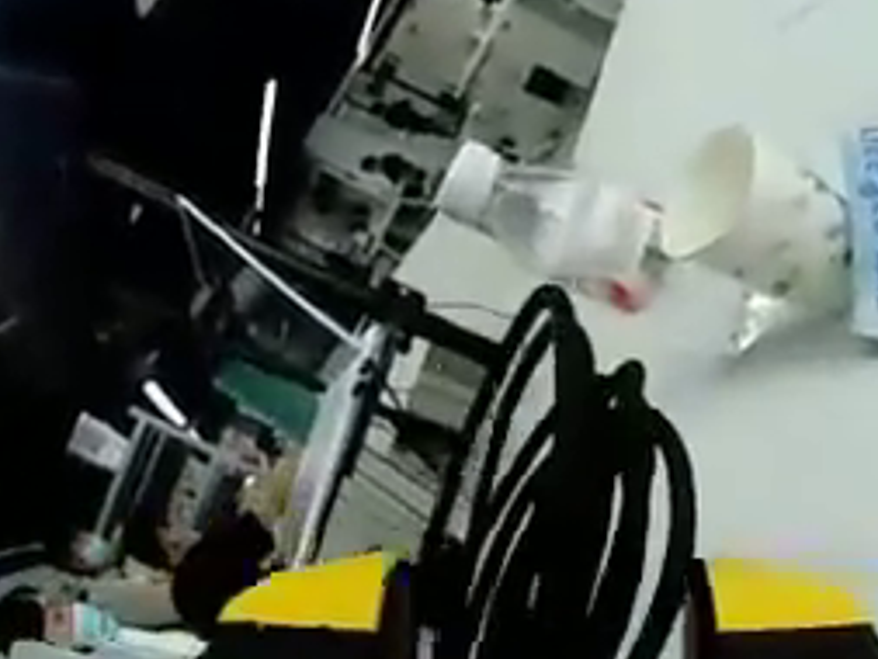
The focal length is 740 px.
Would it be a mistake to describe the white cup as being to the right of the bottle at [581, 234] in this photo? Return JSON.
=> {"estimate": "no"}
Suppose the bottle at [581, 234] and the white cup swapped positions. From the camera's view, which side of the bottle at [581, 234] would the white cup sit on, left or right? Return JSON.
=> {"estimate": "left"}
